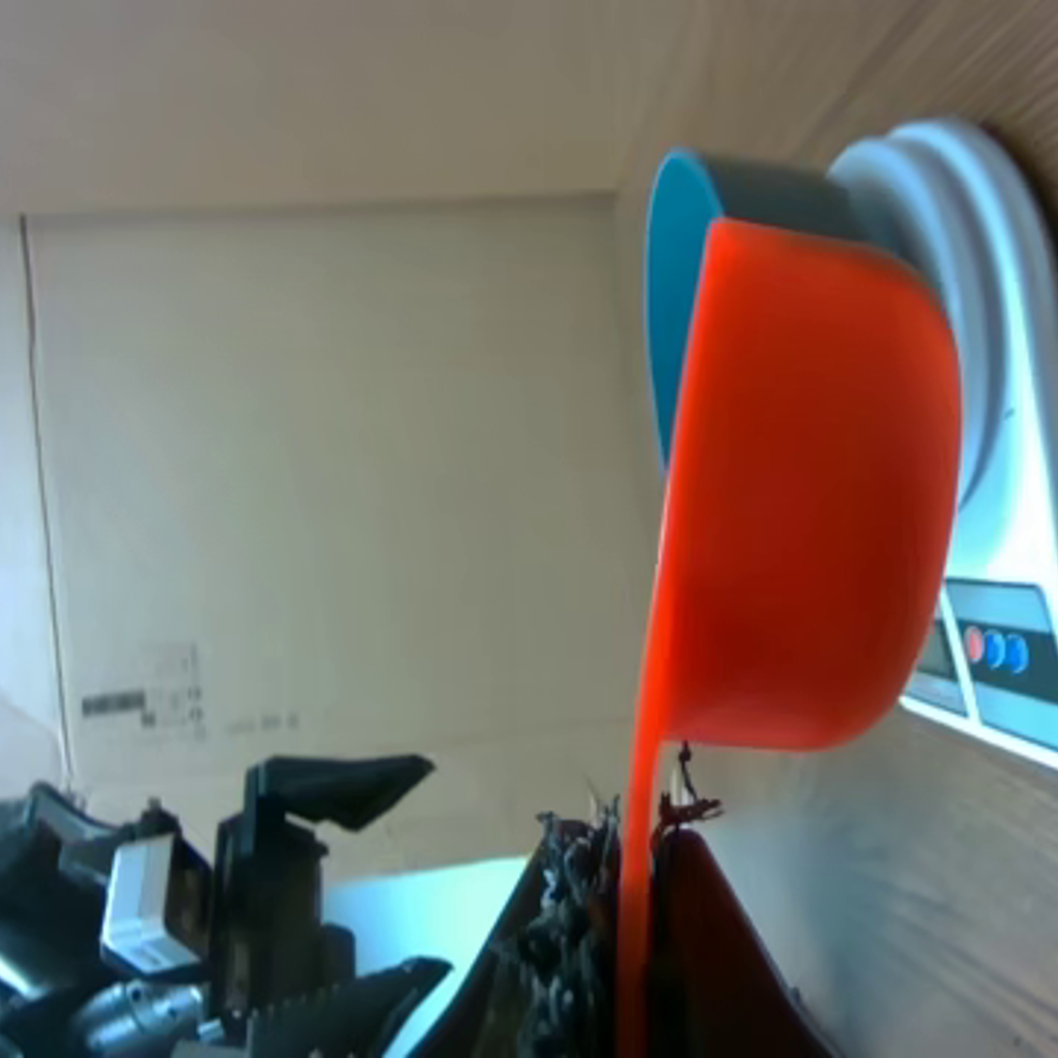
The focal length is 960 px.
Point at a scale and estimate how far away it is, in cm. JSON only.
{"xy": [1021, 686], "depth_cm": 31.2}
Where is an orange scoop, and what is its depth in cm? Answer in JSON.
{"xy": [812, 483], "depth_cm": 9.4}
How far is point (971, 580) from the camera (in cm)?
32.8
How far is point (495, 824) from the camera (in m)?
1.164
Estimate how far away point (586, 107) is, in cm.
82.0
